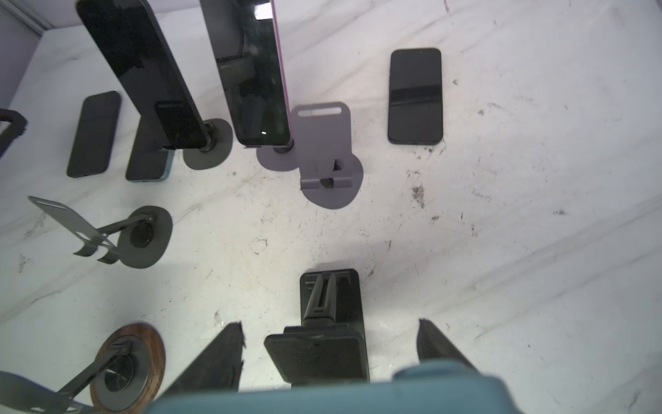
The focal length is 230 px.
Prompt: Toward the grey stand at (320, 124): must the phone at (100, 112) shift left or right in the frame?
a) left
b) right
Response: b

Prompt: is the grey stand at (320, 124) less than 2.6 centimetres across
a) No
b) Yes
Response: a

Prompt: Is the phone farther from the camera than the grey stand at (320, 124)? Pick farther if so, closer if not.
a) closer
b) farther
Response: b

